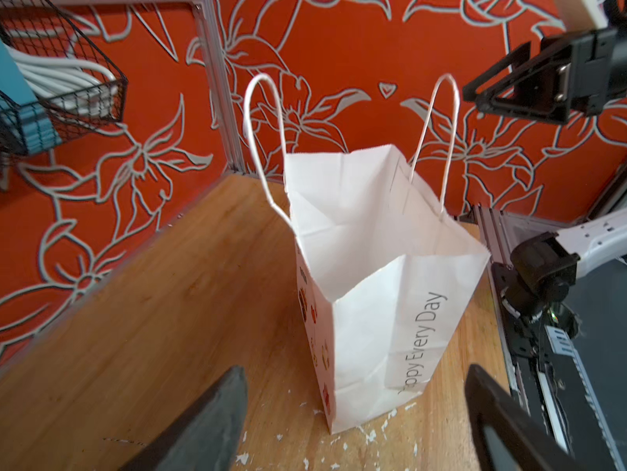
Measured left/right from the fingertips, the white paper bag at pixel (392, 265) sits 3.0cm right.
Only counting the approach direction, the white paper bag at pixel (392, 265) is forward of the fingertip plane by 10.6cm.
